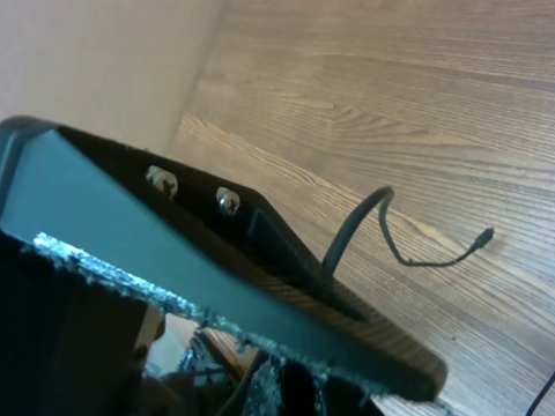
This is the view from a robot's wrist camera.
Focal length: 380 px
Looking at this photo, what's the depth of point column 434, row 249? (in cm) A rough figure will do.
46
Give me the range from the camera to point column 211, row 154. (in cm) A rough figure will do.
85
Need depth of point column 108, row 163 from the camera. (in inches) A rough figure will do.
3
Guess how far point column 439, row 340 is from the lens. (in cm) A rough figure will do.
44
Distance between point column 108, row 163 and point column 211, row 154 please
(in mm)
801
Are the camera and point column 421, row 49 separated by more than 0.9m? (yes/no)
no
